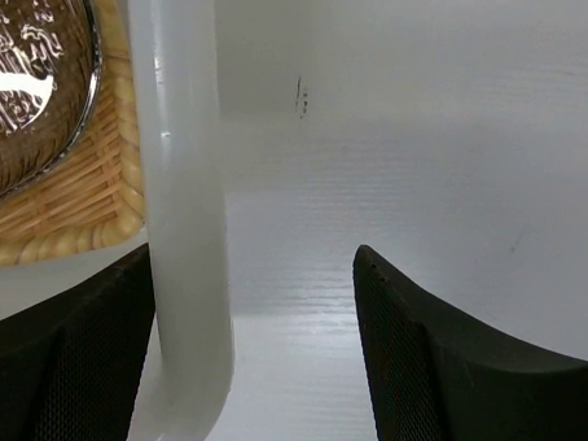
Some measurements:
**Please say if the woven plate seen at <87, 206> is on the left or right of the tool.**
Left

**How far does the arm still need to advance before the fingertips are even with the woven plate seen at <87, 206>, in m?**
0.066 m

